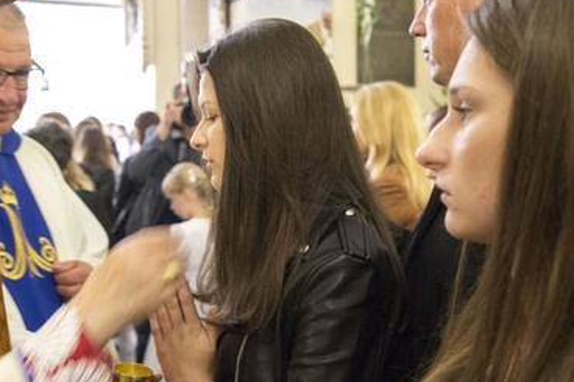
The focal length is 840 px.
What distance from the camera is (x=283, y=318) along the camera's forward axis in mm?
1626

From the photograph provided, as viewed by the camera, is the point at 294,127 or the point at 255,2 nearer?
the point at 294,127

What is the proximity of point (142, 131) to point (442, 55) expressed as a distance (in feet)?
21.1

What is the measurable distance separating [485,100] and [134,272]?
0.64 metres

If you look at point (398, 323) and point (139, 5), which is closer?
point (398, 323)

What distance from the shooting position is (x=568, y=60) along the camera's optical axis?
3.40 ft

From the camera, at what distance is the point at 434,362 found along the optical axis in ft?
4.60

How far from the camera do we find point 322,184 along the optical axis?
68.1 inches

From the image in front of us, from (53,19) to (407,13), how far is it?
7.27m

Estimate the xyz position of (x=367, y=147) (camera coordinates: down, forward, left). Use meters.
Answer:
(-0.17, 3.47, -0.33)

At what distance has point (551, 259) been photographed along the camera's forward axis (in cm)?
106

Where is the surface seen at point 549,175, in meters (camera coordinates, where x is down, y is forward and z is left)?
(-0.02, 1.05, -0.32)

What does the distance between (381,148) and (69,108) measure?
456 inches

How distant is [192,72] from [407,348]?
0.81 m

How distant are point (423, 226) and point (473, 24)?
821 millimetres

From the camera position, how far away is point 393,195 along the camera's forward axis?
3331 millimetres

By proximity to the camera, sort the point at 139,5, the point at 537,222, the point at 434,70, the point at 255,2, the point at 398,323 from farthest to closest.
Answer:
the point at 139,5, the point at 255,2, the point at 434,70, the point at 398,323, the point at 537,222

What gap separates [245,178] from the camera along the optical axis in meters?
1.71

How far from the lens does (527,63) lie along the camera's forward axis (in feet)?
3.46

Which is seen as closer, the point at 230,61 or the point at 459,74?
the point at 459,74

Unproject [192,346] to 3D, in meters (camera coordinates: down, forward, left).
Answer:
(0.31, 1.66, 0.19)

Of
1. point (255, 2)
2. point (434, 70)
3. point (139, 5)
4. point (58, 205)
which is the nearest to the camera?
point (434, 70)

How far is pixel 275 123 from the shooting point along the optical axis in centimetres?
172
